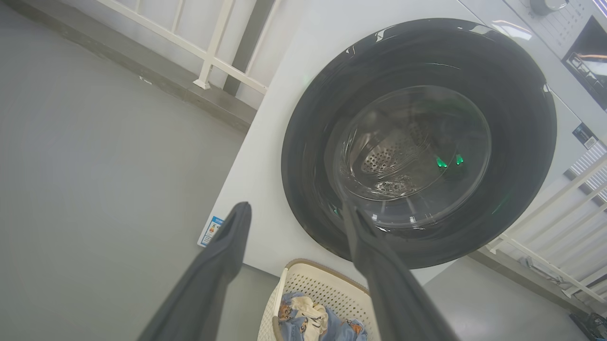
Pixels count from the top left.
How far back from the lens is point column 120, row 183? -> About 0.640 metres.
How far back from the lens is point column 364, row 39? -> About 0.335 metres.
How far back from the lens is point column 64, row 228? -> About 0.482 metres.
